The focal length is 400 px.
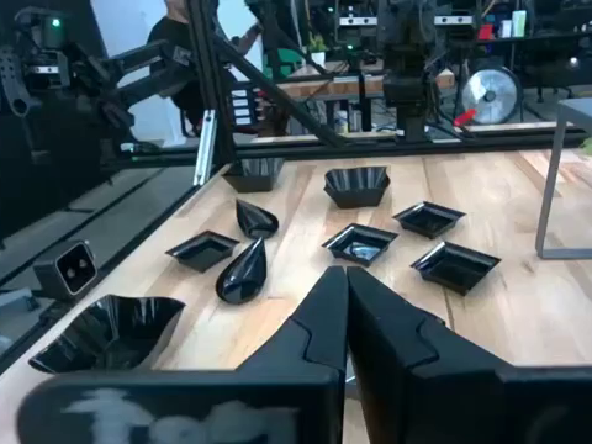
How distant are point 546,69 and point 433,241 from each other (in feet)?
14.516

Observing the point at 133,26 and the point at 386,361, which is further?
the point at 133,26

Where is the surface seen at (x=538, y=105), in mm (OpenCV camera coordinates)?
(2511, -1208, 4028)

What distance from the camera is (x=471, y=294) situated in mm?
352

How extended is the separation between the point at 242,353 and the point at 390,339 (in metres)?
0.277

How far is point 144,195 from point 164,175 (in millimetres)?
467

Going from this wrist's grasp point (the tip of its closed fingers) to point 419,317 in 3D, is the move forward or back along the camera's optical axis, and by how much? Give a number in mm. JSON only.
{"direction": "back", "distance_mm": 35}

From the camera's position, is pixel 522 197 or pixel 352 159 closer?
pixel 522 197

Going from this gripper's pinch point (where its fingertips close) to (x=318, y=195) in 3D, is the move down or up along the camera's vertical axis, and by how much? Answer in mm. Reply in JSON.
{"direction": "up", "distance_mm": 57}

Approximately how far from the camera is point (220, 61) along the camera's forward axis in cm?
73.2

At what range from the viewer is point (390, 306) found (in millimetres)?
79

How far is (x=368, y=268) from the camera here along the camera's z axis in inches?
16.17

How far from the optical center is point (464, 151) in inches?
27.37

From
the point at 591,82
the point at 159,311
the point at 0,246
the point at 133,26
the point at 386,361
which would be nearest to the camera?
the point at 386,361

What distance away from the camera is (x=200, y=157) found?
28.46 inches

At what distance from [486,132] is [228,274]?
562 mm

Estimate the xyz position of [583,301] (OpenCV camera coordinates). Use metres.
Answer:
(0.243, 0.067, 0.326)

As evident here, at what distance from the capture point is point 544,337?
29.7 cm

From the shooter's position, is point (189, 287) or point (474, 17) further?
point (474, 17)

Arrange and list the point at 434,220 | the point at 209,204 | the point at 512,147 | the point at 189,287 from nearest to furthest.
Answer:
the point at 189,287 < the point at 434,220 < the point at 209,204 < the point at 512,147

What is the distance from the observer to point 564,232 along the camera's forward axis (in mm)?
423

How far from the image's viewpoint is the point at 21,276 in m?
2.262

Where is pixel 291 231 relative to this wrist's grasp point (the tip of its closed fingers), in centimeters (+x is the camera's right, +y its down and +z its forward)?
(-2.1, -0.7, 39.5)

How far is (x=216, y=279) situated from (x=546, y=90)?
4704 mm

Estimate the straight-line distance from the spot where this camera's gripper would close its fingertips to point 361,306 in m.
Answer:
0.026

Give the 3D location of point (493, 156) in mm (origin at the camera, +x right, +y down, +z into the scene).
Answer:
(335, -112, 665)

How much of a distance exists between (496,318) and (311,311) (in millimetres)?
298
